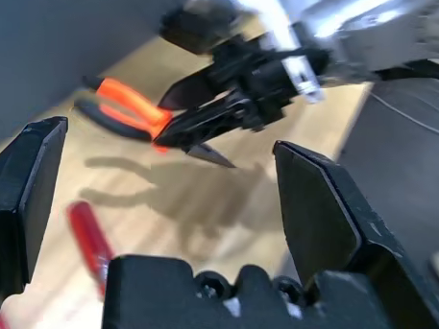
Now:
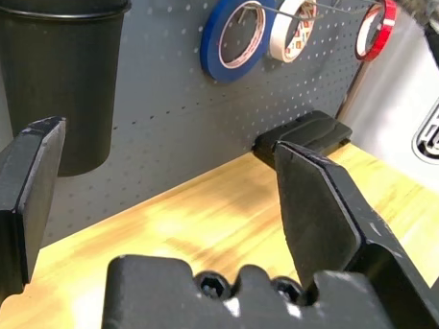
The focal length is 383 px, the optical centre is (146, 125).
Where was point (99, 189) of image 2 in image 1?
out of view
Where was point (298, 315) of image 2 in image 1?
on the gripper
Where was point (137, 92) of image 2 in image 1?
out of view
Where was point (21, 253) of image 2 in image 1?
on the gripper
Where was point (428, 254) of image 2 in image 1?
[344, 103]
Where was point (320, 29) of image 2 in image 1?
out of view
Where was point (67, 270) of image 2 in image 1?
out of view
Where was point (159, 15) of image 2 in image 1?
out of view
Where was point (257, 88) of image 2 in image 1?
out of view
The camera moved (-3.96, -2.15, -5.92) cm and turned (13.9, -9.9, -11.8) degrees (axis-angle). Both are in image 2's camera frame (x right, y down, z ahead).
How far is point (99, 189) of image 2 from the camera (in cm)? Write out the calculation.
Same point in image 1: out of view, so can't triangulate
Estimated depth ≈ 41.2 cm
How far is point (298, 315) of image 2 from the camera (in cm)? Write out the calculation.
Same point in image 1: it moves with the camera, so can't triangulate
Estimated depth ≈ 5.9 cm
